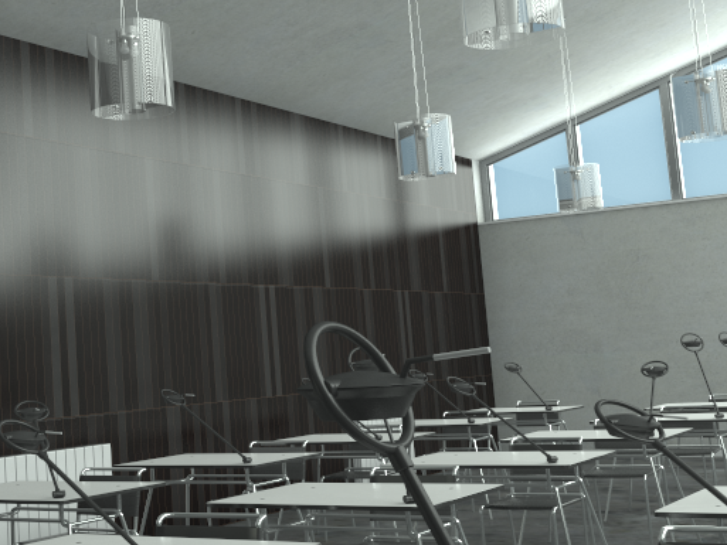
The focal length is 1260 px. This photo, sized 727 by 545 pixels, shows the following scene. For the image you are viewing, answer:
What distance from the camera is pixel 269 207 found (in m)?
10.1

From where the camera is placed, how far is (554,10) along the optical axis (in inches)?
172

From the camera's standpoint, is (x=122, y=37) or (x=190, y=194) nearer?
(x=122, y=37)

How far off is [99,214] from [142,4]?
1410 mm

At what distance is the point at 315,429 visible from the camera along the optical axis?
10.4 metres

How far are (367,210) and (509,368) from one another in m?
2.07

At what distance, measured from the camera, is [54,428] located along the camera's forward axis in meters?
7.58

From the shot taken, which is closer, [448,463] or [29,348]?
[448,463]

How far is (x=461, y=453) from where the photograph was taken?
6392 millimetres

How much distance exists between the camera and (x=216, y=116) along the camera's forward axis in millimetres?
9562

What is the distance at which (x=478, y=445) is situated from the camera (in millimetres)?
13314

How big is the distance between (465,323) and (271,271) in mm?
3821

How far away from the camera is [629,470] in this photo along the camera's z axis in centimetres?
767

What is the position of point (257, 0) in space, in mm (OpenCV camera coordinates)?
(-707, -1817, 8305)

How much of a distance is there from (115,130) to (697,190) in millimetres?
6931

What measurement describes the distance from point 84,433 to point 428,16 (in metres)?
4.12

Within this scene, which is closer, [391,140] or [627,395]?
[391,140]

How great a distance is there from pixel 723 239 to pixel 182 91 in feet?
20.1

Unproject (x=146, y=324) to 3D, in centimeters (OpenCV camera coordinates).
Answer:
(-148, 36, 851)

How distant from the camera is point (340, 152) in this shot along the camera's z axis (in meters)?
11.3

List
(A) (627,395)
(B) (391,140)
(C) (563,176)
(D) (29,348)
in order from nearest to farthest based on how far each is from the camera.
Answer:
(D) (29,348)
(C) (563,176)
(B) (391,140)
(A) (627,395)

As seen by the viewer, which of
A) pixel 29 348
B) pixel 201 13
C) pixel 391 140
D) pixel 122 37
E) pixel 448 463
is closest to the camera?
pixel 122 37

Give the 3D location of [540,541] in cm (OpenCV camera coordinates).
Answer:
(105, 161, 779)
